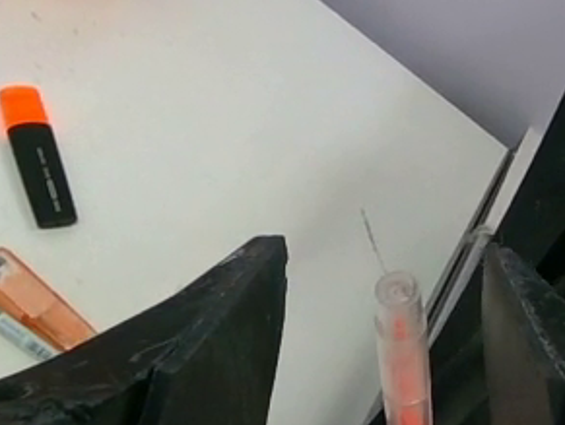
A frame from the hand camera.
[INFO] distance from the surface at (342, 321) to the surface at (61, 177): 8.3 in.
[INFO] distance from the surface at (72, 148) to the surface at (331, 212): 7.6 in.
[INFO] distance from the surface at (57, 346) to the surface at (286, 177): 9.0 in.
